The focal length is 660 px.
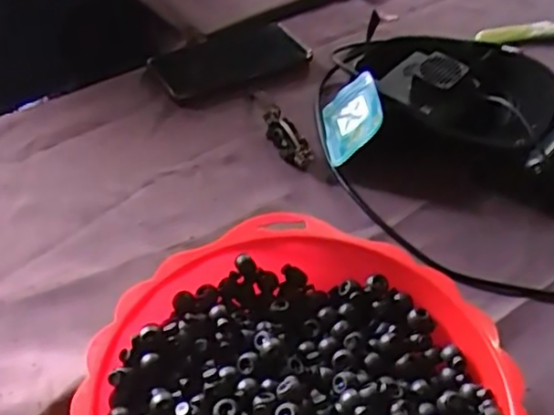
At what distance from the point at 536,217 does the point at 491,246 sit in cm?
5.4

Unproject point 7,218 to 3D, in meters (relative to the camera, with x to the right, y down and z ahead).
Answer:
(-0.225, 0.010, 0.554)

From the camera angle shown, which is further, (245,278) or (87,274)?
(87,274)

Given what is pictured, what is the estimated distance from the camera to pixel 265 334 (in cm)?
40.9

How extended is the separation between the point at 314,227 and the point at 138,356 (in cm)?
15.2

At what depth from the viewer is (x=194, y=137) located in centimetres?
62.6

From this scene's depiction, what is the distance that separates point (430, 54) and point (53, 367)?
434 millimetres

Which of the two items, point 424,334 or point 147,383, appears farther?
point 424,334

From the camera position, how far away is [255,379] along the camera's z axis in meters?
0.385

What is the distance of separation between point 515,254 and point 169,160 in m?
0.312

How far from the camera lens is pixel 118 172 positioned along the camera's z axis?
1.957 ft

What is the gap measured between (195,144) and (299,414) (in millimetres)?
321

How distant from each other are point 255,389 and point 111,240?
21.6cm

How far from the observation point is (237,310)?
1.440 ft

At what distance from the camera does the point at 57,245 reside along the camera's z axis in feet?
1.759

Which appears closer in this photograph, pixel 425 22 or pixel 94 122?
pixel 94 122

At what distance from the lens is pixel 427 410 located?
388 mm

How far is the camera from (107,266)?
0.521 meters

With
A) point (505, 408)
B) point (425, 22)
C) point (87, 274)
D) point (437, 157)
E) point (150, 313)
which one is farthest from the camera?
point (425, 22)

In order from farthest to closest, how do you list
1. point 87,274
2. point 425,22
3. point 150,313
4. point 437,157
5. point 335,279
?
point 425,22 > point 437,157 > point 87,274 > point 335,279 > point 150,313

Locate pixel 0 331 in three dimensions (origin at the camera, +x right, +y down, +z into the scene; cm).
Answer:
(-19.8, 8.9, 47.2)

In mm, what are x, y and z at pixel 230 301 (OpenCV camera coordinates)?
(-31, 64, 444)

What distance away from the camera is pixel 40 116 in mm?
647
